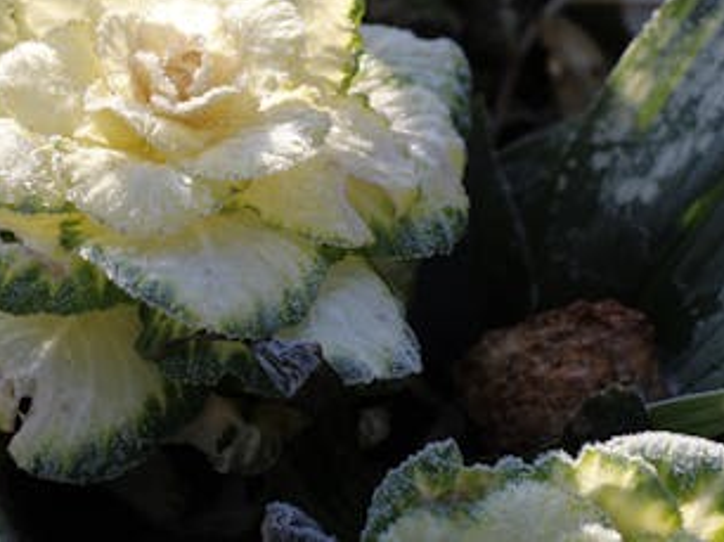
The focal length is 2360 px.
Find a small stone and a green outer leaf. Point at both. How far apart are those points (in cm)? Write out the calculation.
Small stone: pixel (554, 372), depth ~ 57.5 cm
Green outer leaf: pixel (55, 379), depth ~ 52.9 cm
Offset across the image ~ 11.9 cm
Depth offset = 57.5 - 52.9 = 4.6 cm
Straight-line distance = sqrt(offset across the image**2 + depth offset**2) = sqrt(11.9**2 + 4.6**2) = 12.8 cm
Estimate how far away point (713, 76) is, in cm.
60.5
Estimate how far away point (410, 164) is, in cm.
54.2
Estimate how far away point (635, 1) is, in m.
0.73
